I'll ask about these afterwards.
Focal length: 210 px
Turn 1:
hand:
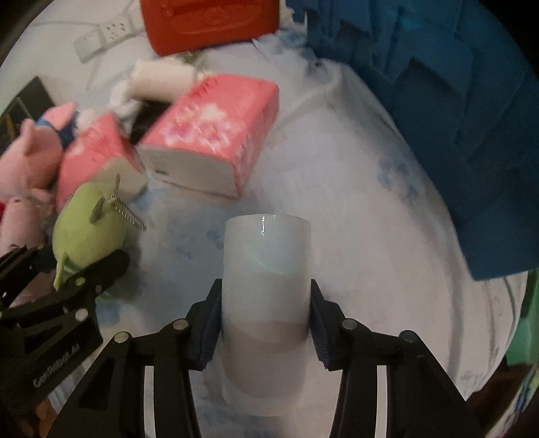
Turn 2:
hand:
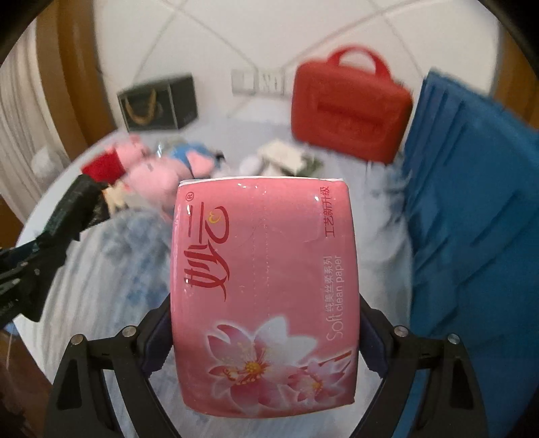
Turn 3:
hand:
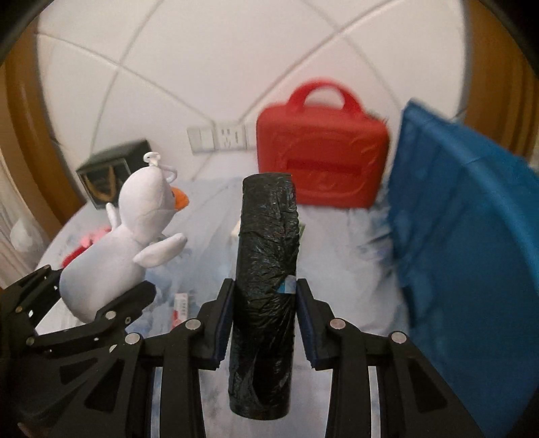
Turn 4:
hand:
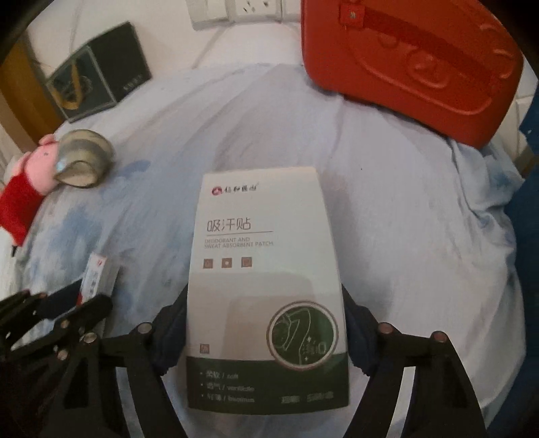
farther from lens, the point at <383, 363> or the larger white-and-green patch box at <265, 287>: The larger white-and-green patch box at <265, 287>
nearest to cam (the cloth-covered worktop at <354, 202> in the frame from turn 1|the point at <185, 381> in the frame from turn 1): The point at <185, 381> in the frame from turn 1
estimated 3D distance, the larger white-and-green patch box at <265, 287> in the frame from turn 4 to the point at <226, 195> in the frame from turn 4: 58 mm
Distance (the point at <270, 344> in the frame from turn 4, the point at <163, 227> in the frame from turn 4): 124 mm
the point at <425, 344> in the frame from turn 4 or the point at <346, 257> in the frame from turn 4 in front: The point at <425, 344> in the frame from turn 4
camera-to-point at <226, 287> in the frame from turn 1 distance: 99 mm
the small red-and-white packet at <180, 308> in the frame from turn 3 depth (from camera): 367 mm
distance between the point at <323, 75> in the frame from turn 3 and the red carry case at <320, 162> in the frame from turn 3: 278 mm
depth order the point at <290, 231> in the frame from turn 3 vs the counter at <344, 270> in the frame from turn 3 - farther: The counter at <344, 270> in the frame from turn 3
